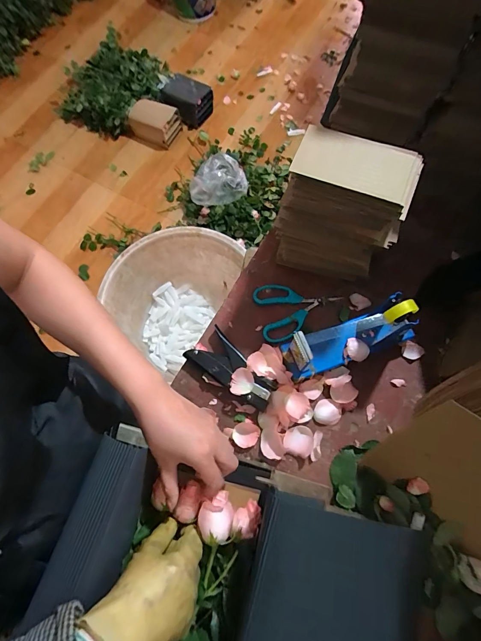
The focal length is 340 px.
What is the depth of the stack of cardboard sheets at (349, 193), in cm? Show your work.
Edges: (364, 139), (327, 276)
Physical size ≈ 21.7 cm
Apparent size = sqrt((364 - 327)^2 + (276 - 139)^2) = 142 px
Depth = focal length * physical size / apparent size = 340 * 21.7 / 142 = 52.0 cm
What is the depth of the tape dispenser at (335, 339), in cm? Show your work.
Edges: (284, 362), (418, 309)
Physical size ≈ 21.2 cm
Apparent size = sqrt((418 - 284)^2 + (362 - 309)^2) = 144 px
Depth = focal length * physical size / apparent size = 340 * 21.2 / 144 = 50.1 cm
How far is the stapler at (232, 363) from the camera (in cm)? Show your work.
Edges: (200, 349), (262, 411)
Physical size ≈ 14.1 cm
Apparent size = sqrt((262 - 200)^2 + (411 - 349)^2) = 88 px
Depth = focal length * physical size / apparent size = 340 * 14.1 / 88 = 54.5 cm
